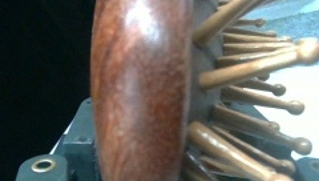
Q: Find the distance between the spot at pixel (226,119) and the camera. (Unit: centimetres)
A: About 7.4 centimetres.
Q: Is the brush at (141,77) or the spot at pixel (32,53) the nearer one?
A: The brush at (141,77).
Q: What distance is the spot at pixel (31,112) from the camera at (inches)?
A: About 48.7 inches.
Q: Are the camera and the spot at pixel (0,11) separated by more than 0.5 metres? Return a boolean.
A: True
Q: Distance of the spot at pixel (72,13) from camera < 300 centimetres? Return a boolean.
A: True
